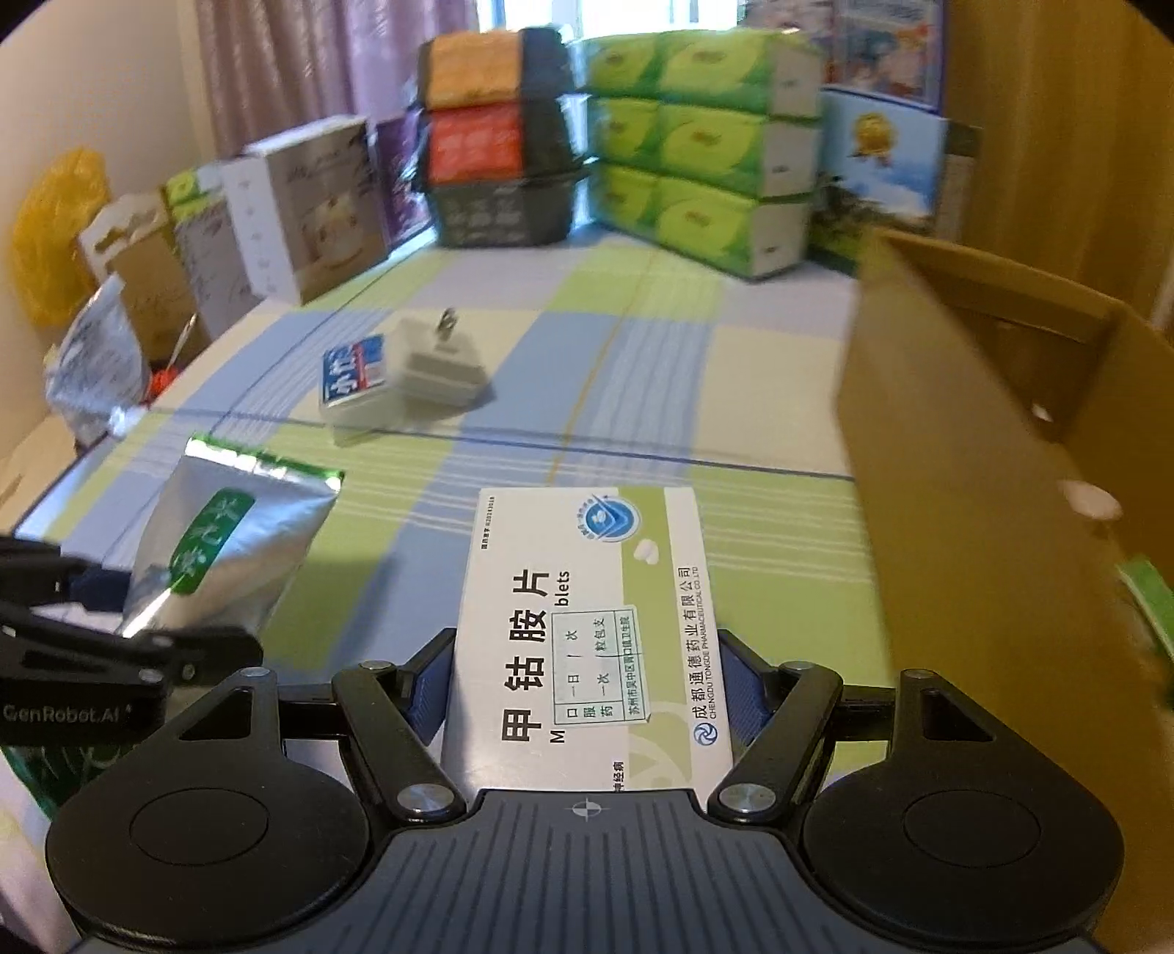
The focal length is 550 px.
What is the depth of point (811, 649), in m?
0.220
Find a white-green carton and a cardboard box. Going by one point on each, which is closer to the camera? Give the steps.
White-green carton: pixel (588, 660), depth ≈ 12.5 cm
Cardboard box: pixel (303, 197), depth ≈ 44.9 cm
Compare the depths: 12.5 < 44.9
Closer: white-green carton
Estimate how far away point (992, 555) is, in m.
0.131
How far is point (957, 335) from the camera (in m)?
0.152
